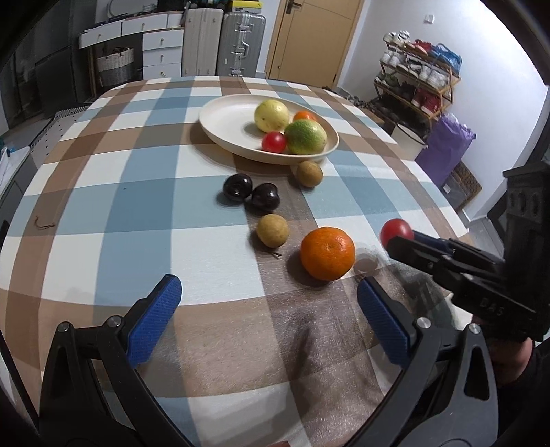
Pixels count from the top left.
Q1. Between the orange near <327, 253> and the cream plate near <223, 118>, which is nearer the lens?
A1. orange

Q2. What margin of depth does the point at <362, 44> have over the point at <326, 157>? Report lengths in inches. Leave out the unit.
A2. 54.1

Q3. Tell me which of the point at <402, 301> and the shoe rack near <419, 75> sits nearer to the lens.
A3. point at <402, 301>

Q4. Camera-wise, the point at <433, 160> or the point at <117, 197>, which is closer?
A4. point at <117, 197>

